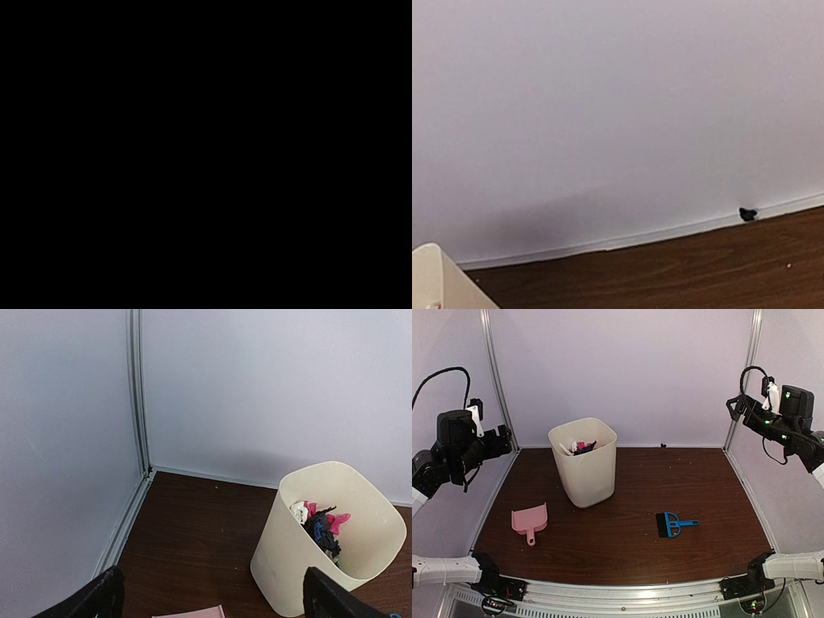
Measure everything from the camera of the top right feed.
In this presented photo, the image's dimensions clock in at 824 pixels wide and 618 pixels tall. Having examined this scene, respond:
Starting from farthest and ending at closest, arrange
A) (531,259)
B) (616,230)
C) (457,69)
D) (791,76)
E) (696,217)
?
1. (531,259)
2. (616,230)
3. (696,217)
4. (457,69)
5. (791,76)

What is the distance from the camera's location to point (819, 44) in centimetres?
49.8

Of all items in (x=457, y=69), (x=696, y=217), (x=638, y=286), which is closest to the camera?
(x=457, y=69)

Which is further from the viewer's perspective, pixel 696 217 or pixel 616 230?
pixel 616 230

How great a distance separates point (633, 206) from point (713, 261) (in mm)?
171

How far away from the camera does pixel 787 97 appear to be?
1.826ft

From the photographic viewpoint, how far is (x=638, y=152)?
66.6 cm

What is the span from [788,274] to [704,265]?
135mm

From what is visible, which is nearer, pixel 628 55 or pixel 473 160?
pixel 628 55

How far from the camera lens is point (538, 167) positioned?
730 mm

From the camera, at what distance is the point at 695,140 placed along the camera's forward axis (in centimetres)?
63.2

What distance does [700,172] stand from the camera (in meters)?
0.668

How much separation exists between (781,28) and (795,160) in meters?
0.218

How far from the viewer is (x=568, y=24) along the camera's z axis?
21.76 inches

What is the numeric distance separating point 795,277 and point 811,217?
10.8cm

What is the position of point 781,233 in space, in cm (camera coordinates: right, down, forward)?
(24.5, 12.1, 62.2)

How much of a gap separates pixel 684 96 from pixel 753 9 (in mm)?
154

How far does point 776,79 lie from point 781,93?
2.4 cm

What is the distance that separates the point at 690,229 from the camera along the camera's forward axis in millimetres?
726

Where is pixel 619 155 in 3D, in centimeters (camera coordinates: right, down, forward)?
(0.2, 0.2, 67.8)

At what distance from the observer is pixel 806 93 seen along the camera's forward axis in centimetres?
54.5

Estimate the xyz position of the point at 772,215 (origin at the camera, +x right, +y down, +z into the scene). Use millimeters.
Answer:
(243, 98, 660)

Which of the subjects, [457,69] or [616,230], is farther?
[616,230]
